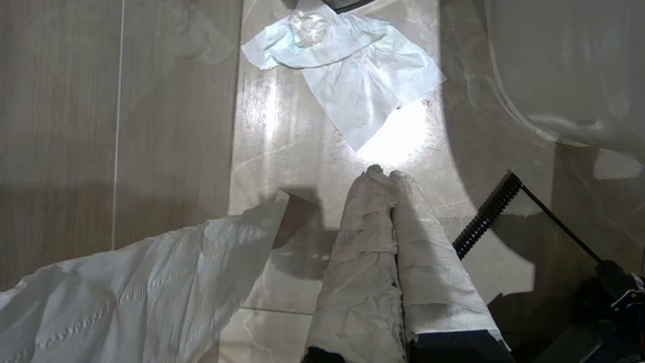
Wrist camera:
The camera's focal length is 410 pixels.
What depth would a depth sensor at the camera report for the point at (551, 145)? 56.8 centimetres.
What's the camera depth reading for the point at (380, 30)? 56.9 centimetres.
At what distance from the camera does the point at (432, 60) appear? 57.3 centimetres.
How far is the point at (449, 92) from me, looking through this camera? 57.4 centimetres.
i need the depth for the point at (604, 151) 56.4 centimetres.
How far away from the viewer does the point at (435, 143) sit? 57.9 centimetres.
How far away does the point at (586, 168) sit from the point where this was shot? 56.6 centimetres.
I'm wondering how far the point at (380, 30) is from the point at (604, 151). 37.2 centimetres.
